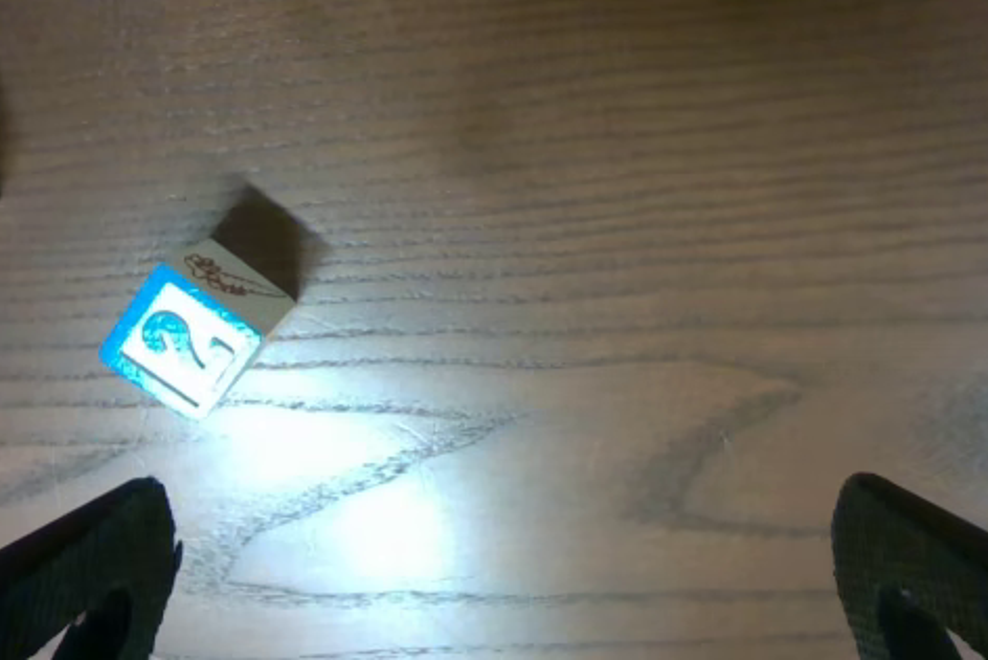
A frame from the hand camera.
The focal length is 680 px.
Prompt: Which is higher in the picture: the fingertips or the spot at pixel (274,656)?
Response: The fingertips

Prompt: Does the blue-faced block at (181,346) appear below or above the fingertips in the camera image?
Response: Above

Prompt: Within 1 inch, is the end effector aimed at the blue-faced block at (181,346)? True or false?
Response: False

